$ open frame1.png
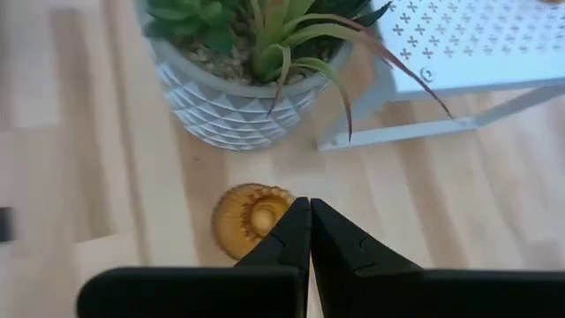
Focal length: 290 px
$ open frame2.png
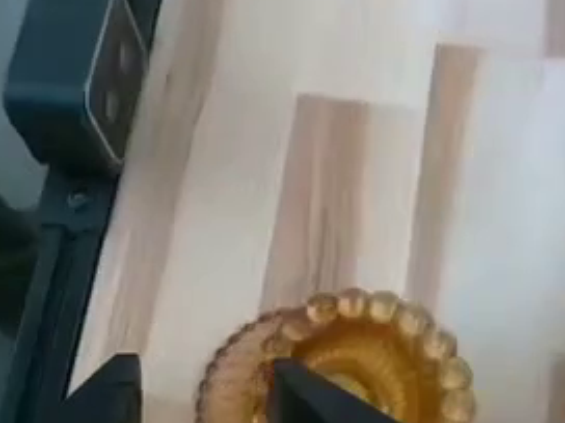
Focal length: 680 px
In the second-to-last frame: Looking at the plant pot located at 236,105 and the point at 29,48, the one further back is the point at 29,48.
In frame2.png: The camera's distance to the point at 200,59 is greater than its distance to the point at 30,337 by 1.5in.
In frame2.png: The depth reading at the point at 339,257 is 8.3in.
